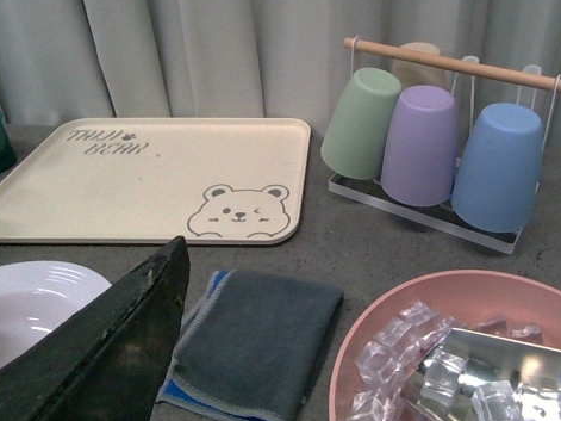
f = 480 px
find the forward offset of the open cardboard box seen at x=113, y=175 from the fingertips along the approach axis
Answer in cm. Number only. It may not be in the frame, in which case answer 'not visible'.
not visible
